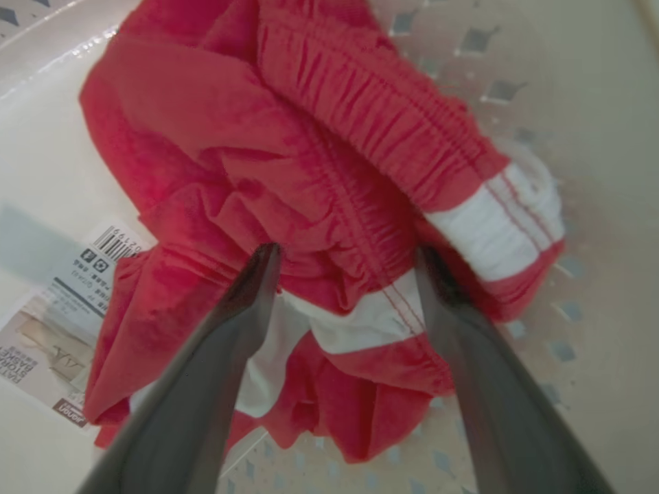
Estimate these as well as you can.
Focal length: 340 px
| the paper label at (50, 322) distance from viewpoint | 5.9 inches |
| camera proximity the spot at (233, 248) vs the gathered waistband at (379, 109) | The gathered waistband at (379, 109) |
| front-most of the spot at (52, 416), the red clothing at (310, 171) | The red clothing at (310, 171) |
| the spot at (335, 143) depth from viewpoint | 3.3 inches |
